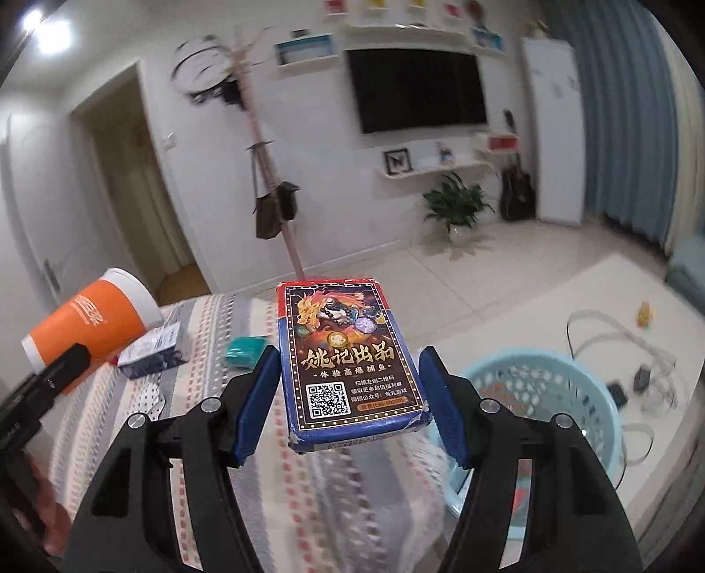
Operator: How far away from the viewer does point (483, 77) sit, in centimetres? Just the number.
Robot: 152.3
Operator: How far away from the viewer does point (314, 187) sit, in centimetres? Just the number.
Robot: 170.5
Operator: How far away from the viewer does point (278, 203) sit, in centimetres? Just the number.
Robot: 142.9
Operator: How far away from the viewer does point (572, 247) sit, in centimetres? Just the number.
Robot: 159.4
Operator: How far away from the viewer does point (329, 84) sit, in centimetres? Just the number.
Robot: 138.0
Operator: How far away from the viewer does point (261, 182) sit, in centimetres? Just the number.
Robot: 143.3
